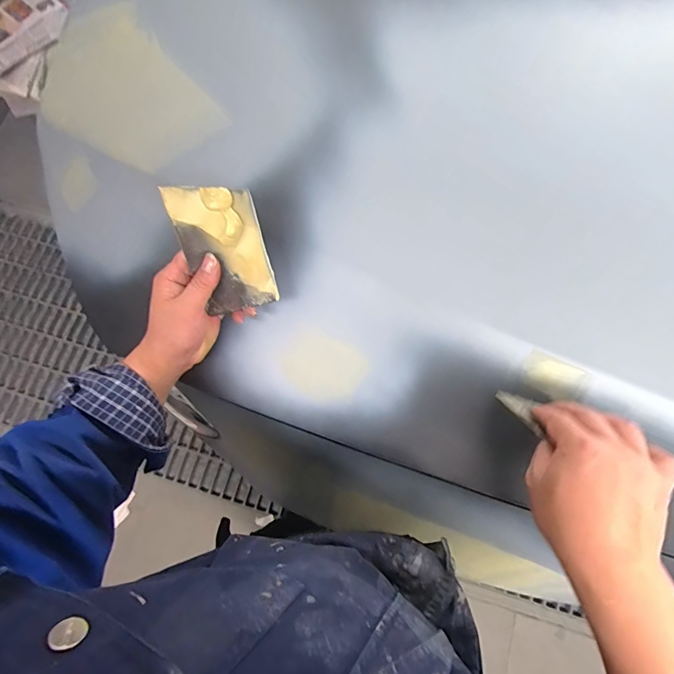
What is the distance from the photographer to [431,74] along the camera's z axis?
0.441 meters

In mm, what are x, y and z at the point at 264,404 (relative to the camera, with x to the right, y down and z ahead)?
(-77, 72, 407)

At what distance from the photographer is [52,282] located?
1.390m

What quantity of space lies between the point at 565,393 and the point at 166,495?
1255 mm

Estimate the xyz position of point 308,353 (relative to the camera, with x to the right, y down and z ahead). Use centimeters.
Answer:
(-3.1, 1.8, 40.9)

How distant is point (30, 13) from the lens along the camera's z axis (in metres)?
1.124

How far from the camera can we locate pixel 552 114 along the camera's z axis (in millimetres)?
466

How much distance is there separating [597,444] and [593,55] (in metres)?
0.446

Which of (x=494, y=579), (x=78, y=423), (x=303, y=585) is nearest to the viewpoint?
(x=303, y=585)

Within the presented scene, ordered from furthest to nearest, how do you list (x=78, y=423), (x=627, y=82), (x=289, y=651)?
(x=627, y=82)
(x=78, y=423)
(x=289, y=651)

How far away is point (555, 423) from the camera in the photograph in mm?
310

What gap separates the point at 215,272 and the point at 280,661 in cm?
28.9

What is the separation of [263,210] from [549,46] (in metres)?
0.378

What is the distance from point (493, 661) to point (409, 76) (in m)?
1.493

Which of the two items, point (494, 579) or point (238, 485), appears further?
point (238, 485)

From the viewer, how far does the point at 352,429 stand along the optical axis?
0.400 metres

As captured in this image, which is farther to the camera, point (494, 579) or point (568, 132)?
point (494, 579)

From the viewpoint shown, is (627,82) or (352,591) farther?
(627,82)

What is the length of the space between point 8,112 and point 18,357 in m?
0.849

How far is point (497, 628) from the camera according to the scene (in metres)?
1.179

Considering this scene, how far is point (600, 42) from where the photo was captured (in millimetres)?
452

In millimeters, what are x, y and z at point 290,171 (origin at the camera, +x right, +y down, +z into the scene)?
(-49, -171, 405)

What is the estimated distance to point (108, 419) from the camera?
332 millimetres
